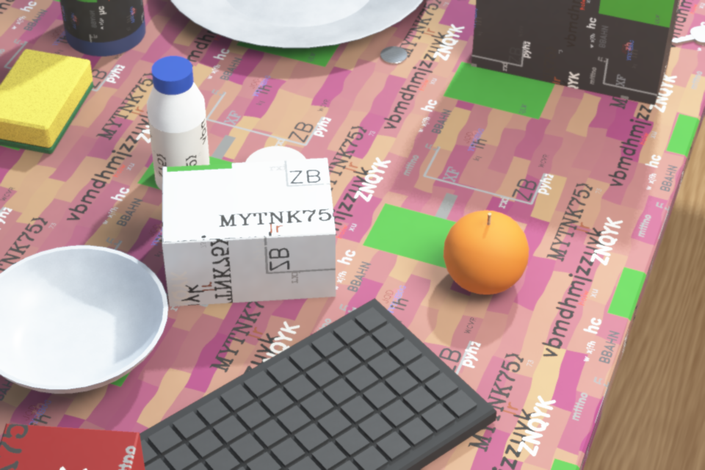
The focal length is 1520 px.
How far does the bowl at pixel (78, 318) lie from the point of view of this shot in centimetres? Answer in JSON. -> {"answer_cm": 108.2}
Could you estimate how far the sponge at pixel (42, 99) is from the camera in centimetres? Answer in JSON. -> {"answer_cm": 121.6}
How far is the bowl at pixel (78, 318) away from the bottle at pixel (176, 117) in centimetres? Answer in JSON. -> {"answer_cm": 16.5}
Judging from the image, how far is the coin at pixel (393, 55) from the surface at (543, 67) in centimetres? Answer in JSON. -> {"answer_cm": 12.9}
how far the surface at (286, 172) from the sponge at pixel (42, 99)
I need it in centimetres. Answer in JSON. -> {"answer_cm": 23.9}
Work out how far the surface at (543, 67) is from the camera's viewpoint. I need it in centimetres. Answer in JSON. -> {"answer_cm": 126.8}
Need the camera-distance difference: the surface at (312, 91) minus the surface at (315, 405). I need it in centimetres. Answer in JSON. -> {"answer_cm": 25.9}
